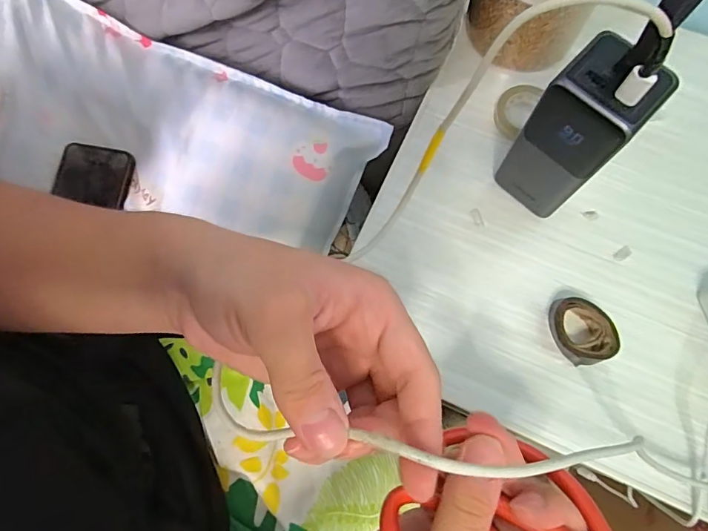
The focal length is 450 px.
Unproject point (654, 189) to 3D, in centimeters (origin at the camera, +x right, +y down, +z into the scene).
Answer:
(24.8, -6.2, 37.1)

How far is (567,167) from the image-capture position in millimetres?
290

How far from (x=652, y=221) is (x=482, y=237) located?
0.453 ft

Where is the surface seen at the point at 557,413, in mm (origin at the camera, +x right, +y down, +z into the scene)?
(146, 106, 323)

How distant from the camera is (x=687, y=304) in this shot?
0.34 m

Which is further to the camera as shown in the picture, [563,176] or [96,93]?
[96,93]

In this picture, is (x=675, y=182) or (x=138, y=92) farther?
(x=138, y=92)

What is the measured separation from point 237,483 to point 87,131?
0.36 meters

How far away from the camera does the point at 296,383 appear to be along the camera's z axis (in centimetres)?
16.3

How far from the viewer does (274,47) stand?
42.8cm

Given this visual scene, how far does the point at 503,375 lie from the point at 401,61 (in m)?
0.26

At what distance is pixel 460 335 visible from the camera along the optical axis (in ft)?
1.12

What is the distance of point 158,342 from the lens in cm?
39.6

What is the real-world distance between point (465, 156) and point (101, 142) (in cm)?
35.2

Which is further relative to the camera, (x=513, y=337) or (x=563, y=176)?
(x=513, y=337)

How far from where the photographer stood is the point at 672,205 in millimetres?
368

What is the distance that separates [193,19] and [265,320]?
1.208ft

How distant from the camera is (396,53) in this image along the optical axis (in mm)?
366

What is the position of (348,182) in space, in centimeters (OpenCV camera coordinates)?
(-0.5, -7.8, 42.0)

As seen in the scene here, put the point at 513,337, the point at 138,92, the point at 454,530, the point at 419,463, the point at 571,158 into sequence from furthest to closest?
1. the point at 138,92
2. the point at 513,337
3. the point at 571,158
4. the point at 454,530
5. the point at 419,463

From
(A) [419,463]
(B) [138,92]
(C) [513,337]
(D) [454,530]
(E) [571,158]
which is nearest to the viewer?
(A) [419,463]

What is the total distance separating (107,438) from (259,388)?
113mm

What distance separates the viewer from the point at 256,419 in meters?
0.36
